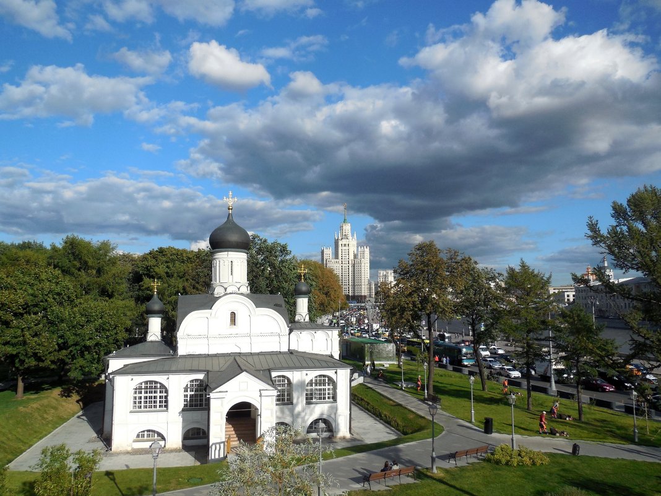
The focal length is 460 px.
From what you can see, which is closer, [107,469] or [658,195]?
[658,195]

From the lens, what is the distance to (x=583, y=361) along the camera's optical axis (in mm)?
26453

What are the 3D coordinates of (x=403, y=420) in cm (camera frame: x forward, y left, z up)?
(2866, -450, -1069)

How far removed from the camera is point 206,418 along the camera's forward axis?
2553 cm

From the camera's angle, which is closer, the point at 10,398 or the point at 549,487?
the point at 549,487

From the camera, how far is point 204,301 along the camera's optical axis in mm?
30328

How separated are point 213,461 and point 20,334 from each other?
16.3m

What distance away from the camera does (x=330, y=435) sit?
26812 mm

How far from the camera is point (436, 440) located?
78.5 feet

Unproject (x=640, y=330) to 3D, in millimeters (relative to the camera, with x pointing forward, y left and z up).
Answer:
(16641, -11136, -2959)

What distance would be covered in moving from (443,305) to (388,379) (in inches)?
504

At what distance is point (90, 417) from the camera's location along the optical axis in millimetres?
31875

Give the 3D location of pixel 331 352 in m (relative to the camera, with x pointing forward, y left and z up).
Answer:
(33.69, -0.07, -7.61)

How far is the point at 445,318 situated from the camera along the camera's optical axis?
107 feet

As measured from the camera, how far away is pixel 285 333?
98.9 feet

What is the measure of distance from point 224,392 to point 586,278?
57.8ft

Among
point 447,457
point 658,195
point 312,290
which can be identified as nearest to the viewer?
point 658,195

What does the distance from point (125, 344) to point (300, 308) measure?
2670cm

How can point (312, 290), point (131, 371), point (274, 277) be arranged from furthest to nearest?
point (312, 290), point (274, 277), point (131, 371)

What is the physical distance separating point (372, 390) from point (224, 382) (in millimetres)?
15243

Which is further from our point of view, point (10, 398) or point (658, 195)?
point (10, 398)

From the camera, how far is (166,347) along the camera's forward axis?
98.4ft

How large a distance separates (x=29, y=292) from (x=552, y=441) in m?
33.4
